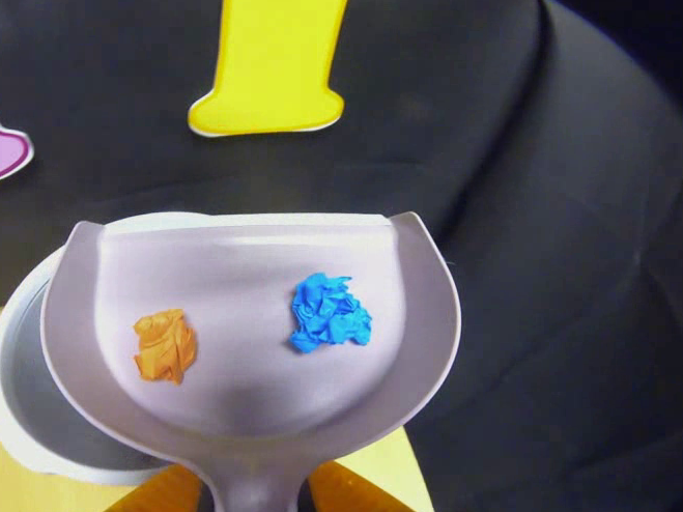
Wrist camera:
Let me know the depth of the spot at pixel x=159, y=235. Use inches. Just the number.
6.6
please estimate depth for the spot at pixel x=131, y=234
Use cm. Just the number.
16.4
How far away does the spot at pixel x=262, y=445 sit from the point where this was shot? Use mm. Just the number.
119
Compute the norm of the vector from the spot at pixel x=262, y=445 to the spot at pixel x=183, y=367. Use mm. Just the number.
59
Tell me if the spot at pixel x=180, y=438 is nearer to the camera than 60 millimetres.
no
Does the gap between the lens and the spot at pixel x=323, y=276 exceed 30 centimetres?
no
